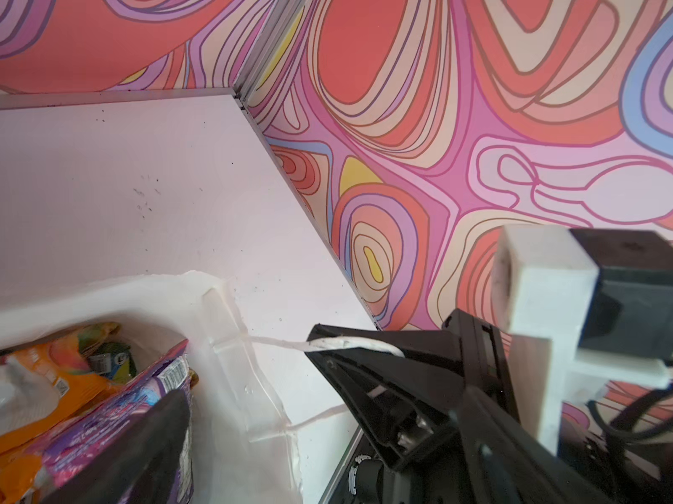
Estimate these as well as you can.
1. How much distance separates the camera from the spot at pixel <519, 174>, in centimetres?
47.6
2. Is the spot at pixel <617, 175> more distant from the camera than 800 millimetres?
no
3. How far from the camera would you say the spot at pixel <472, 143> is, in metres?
0.493
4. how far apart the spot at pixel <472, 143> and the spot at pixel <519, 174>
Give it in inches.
3.4
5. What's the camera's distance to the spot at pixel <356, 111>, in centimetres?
57.6
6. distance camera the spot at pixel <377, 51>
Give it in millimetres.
513
